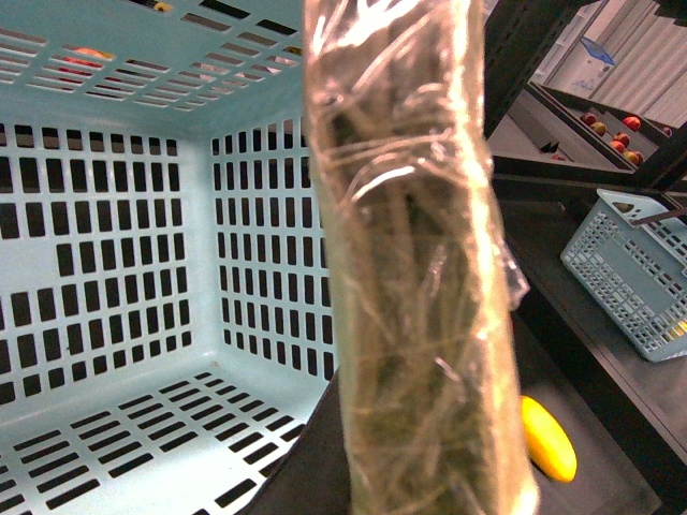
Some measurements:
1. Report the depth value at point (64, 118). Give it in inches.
Approximately 9.7 in.
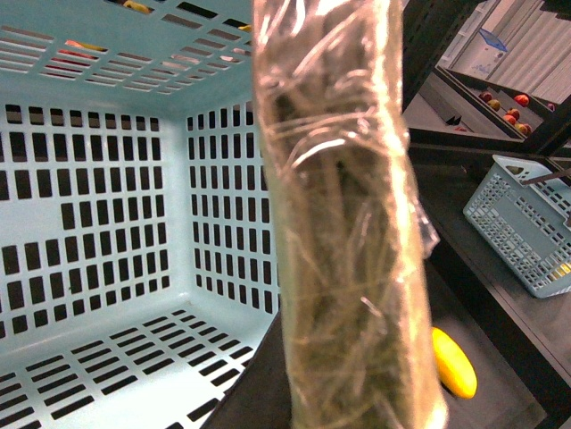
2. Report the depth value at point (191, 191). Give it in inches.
Approximately 13.6 in.
